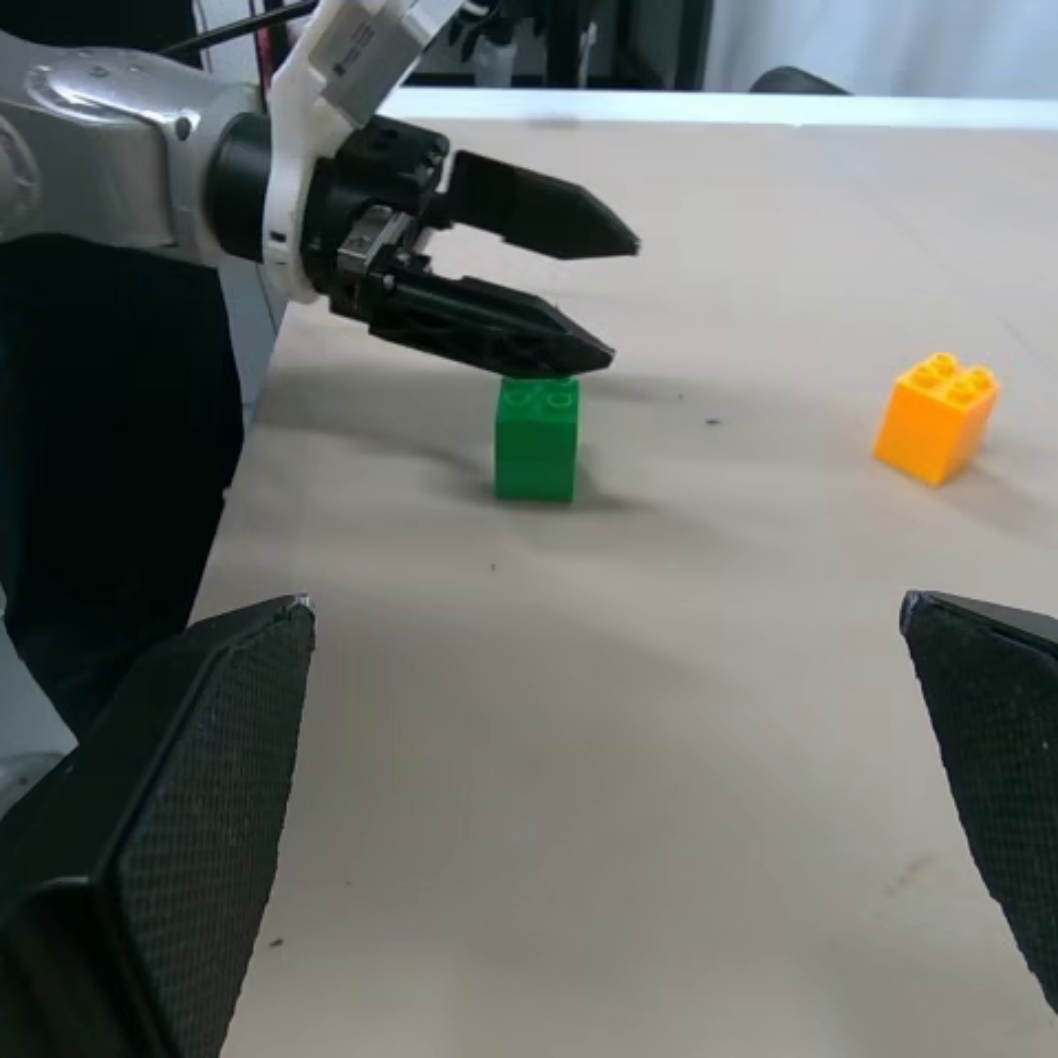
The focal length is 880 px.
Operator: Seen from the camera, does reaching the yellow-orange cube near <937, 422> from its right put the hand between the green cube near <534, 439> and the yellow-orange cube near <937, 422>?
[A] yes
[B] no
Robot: [B] no
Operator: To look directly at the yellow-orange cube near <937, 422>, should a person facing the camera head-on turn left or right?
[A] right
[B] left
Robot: [B] left
